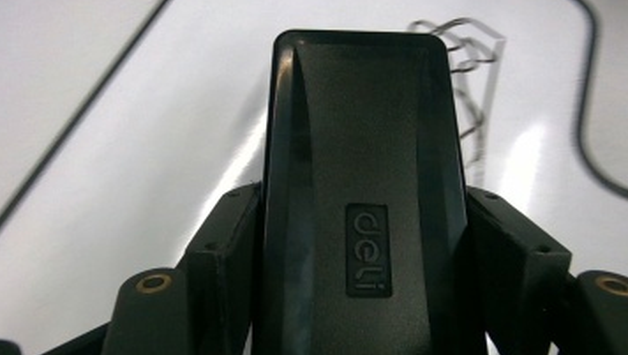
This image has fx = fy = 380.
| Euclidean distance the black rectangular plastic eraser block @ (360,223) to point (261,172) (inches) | 2.1 |
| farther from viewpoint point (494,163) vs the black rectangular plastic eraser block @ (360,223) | point (494,163) |
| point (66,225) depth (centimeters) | 11.7 |
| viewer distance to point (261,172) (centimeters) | 12.3 |
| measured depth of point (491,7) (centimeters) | 15.0 |
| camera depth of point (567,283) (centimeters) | 6.2 |
